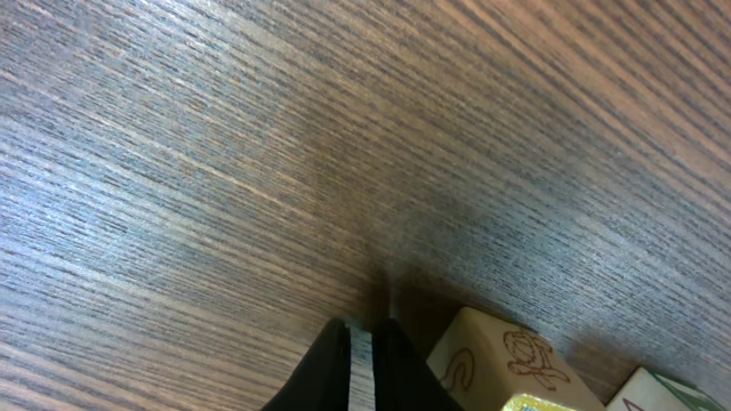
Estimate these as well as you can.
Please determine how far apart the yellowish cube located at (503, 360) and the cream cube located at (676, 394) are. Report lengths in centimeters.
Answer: 6.7 cm.
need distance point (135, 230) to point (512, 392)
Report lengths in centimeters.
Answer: 9.1 cm.
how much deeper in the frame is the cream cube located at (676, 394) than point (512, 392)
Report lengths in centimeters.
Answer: 3.1 cm.
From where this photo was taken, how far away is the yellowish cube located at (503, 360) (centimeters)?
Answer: 8.4 cm.
